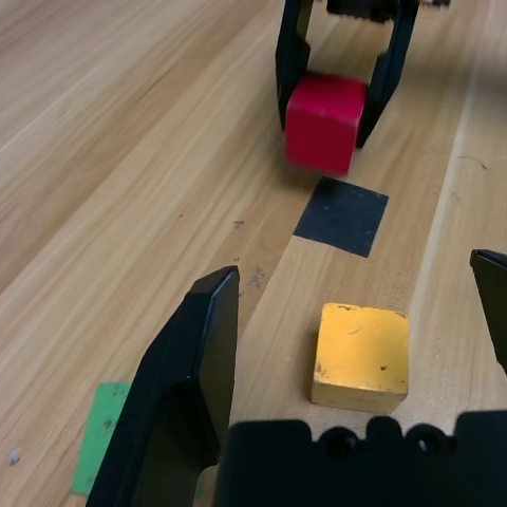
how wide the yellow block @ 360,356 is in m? 0.040
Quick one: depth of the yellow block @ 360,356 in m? 0.179
